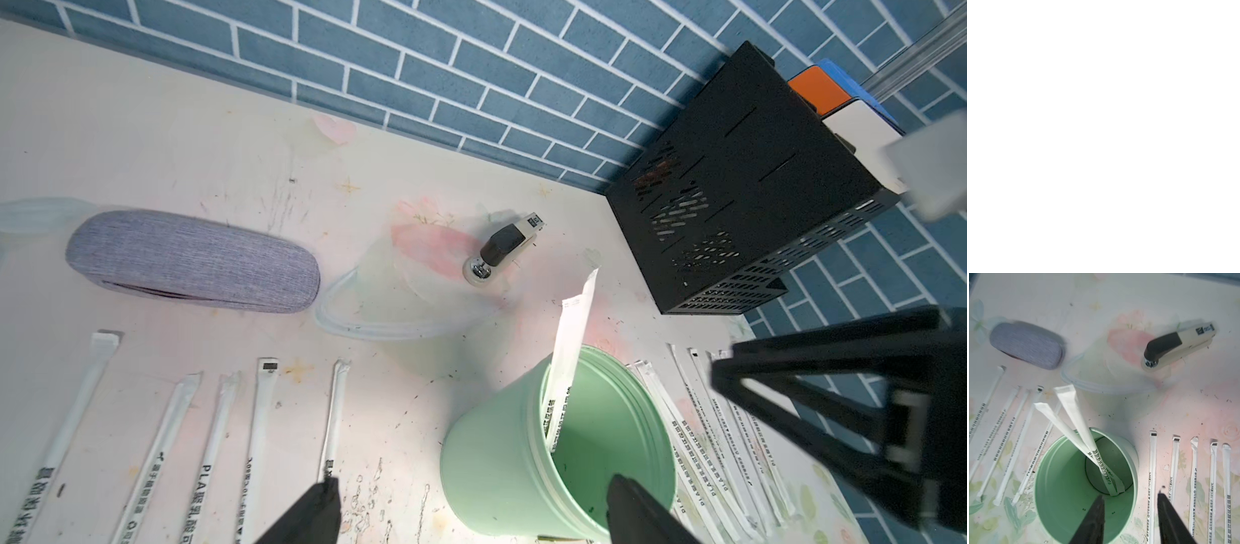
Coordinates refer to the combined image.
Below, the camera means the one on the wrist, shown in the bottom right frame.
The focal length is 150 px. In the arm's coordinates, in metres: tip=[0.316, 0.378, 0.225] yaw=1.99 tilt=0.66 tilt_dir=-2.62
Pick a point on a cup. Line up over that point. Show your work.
Cup: pixel (1053, 484)
Where the gripper would land: (1132, 481)
Offset right in the picture ≈ -0.096 m
Offset up in the picture ≈ -0.012 m
Picture right, in the arm's axes = (cos(yaw), sin(yaw)) = (cos(1.99), sin(1.99)) = (-0.407, 0.913)
Picture up, in the arm's axes = (-sin(yaw), cos(yaw)) = (-0.913, -0.407)
Move = offset right · picture right + offset up · picture up = -0.096 · (-0.407, 0.913) + (-0.012) · (-0.913, -0.407) = (0.050, -0.083) m
Goal = tip + move = (0.316, 0.378) + (0.050, -0.083) = (0.366, 0.295) m
Distance to move = √(0.050² + (-0.083)²) = 0.097 m
Lined up already (within 0.02 m)? 0.097 ≥ 0.02, so no
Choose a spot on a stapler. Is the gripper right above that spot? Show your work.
Stapler: pixel (1178, 343)
Where the gripper would land: (1132, 481)
Offset right in the picture ≈ 0.080 m
Offset up in the picture ≈ 0.203 m
Picture right, in the arm's axes = (cos(yaw), sin(yaw)) = (cos(1.99), sin(1.99)) = (-0.407, 0.913)
Picture up, in the arm's axes = (-sin(yaw), cos(yaw)) = (-0.913, -0.407)
Move = offset right · picture right + offset up · picture up = 0.080 · (-0.407, 0.913) + 0.203 · (-0.913, -0.407) = (-0.218, -0.010) m
Goal = tip + move = (0.316, 0.378) + (-0.218, -0.010) = (0.098, 0.368) m
Distance to move = √((-0.218)² + (-0.010)²) = 0.218 m
Lined up (within 0.02 m)? 0.218 ≥ 0.02, so no
